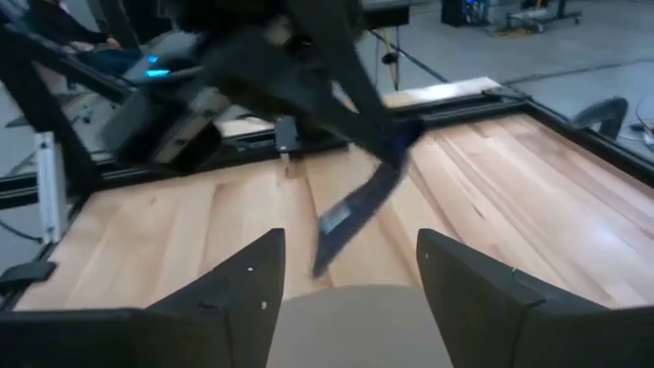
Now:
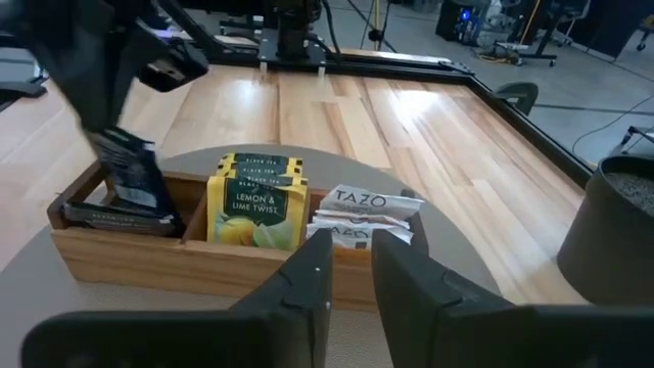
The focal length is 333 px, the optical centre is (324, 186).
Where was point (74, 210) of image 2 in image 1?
out of view
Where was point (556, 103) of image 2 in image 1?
[593, 64]
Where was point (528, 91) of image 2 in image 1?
[615, 110]
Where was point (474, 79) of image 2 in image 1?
[533, 103]
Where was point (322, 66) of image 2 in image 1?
[351, 142]
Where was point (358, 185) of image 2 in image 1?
hidden
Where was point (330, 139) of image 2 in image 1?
[390, 254]
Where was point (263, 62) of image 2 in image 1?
[283, 154]
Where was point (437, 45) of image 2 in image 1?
[447, 35]
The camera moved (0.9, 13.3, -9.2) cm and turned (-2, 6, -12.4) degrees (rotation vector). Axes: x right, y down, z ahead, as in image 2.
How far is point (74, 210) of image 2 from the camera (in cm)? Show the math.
Match in image 1: out of view, so can't triangulate
Depth by eye ≈ 20.2 cm
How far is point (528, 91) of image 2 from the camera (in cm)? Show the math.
Match in image 1: (615, 110)
Lens distortion: small
With the camera's turn undone = (615, 110) rotated by (2, -6, 12.4) degrees = (570, 160)
Disparity in y = 160 - 91 = 69 px
Pixels from centre = 160 - 186 = -26 px
Depth = (focal length * move down - pixels from centre * move ahead) / disparity = (333 * 13.3 - (-26) * (-9.2)) / 69 = (4428.9 - 239.2) / 69 = 4189.7 / 69 = 60.7 cm
